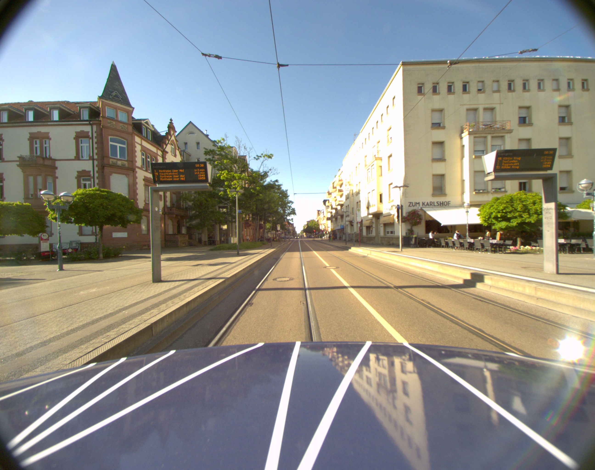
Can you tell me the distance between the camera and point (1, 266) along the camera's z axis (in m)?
14.2

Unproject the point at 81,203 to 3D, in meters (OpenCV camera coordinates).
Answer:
(-14.22, -2.23, 13.66)

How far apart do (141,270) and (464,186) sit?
1081 inches

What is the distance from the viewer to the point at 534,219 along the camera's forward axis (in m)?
13.4

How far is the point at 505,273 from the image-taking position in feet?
22.3

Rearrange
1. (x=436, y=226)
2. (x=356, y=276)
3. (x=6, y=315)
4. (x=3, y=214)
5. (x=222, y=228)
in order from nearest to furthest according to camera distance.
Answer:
1. (x=6, y=315)
2. (x=356, y=276)
3. (x=3, y=214)
4. (x=436, y=226)
5. (x=222, y=228)

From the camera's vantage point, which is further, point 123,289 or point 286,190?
point 286,190

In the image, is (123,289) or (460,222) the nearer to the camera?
(123,289)

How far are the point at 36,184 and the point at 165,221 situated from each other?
11.6 metres

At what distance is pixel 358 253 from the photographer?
1666 centimetres

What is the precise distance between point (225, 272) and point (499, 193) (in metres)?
25.7

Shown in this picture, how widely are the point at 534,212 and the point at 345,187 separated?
35.9 metres

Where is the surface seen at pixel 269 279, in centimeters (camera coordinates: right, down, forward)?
(-113, 164, 809)

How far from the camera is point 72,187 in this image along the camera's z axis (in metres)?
21.5

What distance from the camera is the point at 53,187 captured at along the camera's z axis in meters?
24.5

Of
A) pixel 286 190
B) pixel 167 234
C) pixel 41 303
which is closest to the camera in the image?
pixel 41 303

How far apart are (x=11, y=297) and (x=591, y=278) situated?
670 inches

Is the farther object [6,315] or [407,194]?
[407,194]

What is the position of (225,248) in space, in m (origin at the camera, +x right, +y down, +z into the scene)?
(-7.64, 1.21, 21.90)

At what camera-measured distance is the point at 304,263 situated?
40.0ft

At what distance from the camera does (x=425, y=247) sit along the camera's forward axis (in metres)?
21.0

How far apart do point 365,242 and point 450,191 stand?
581 inches

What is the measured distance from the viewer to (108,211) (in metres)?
14.1
